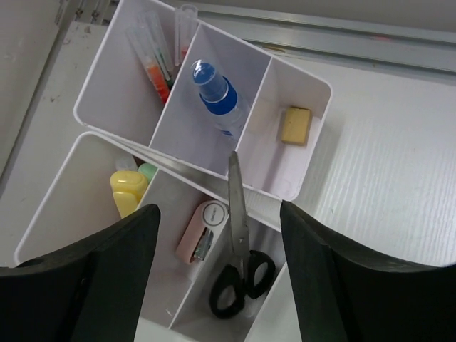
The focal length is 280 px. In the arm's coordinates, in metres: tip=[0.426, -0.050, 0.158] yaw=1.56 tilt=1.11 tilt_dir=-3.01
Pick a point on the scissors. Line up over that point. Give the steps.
Scissors: at (236, 276)
Spot straight below the gripper: (237, 214)
Error right in the picture ≈ -0.011 m
Error up in the picture ≈ -0.044 m
Picture right, in the arm's axes = (cos(yaw), sin(yaw)) = (cos(1.56), sin(1.56)) = (0.011, 1.000)
Picture up, in the arm's axes = (-sin(yaw), cos(yaw)) = (-1.000, 0.011)
Move = error right × picture right + error up × picture up = -0.011 × (0.011, 1.000) + (-0.044) × (-1.000, 0.011) = (0.044, -0.011) m
Target = tip + move = (0.426, -0.050) + (0.044, -0.011) = (0.470, -0.061) m
Length of the move = √(0.044² + (-0.011)²) = 0.045 m
Lined up before the move (within 0.02 m)? 0.045 ≥ 0.02, so no
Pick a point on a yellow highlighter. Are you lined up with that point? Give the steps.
Yellow highlighter: at (129, 184)
Spot straight below the gripper: (237, 214)
Error right in the picture ≈ -0.061 m
Error up in the picture ≈ 0.017 m
Picture right, in the arm's axes = (cos(yaw), sin(yaw)) = (cos(1.56), sin(1.56)) = (0.011, 1.000)
Picture up, in the arm's axes = (-sin(yaw), cos(yaw)) = (-1.000, 0.011)
Move = error right × picture right + error up × picture up = -0.061 × (0.011, 1.000) + 0.017 × (-1.000, 0.011) = (-0.018, -0.061) m
Target = tip + move = (0.426, -0.050) + (-0.018, -0.061) = (0.408, -0.111) m
Length of the move = √((-0.018)² + (-0.061)²) = 0.064 m
Lined up (within 0.02 m)? 0.064 ≥ 0.02, so no
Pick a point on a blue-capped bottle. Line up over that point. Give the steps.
Blue-capped bottle: at (225, 103)
Spot straight below the gripper: (237, 214)
Error right in the picture ≈ -0.003 m
Error up in the picture ≈ 0.071 m
Picture right, in the arm's axes = (cos(yaw), sin(yaw)) = (cos(1.56), sin(1.56)) = (0.011, 1.000)
Picture up, in the arm's axes = (-sin(yaw), cos(yaw)) = (-1.000, 0.011)
Move = error right × picture right + error up × picture up = -0.003 × (0.011, 1.000) + 0.071 × (-1.000, 0.011) = (-0.071, -0.002) m
Target = tip + move = (0.426, -0.050) + (-0.071, -0.002) = (0.355, -0.052) m
Length of the move = √((-0.071)² + (-0.002)²) = 0.071 m
Lined up before the move (within 0.02 m)? 0.071 ≥ 0.02, so no
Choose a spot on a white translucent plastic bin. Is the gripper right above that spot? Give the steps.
White translucent plastic bin: at (119, 105)
Spot straight below the gripper: (237, 214)
Error right in the picture ≈ -0.083 m
Error up in the picture ≈ 0.080 m
Picture right, in the arm's axes = (cos(yaw), sin(yaw)) = (cos(1.56), sin(1.56)) = (0.011, 1.000)
Picture up, in the arm's axes = (-sin(yaw), cos(yaw)) = (-1.000, 0.011)
Move = error right × picture right + error up × picture up = -0.083 × (0.011, 1.000) + 0.080 × (-1.000, 0.011) = (-0.081, -0.082) m
Target = tip + move = (0.426, -0.050) + (-0.081, -0.082) = (0.345, -0.132) m
Length of the move = √((-0.081)² + (-0.082)²) = 0.115 m
Lined up (within 0.02 m)? 0.115 ≥ 0.02, so no
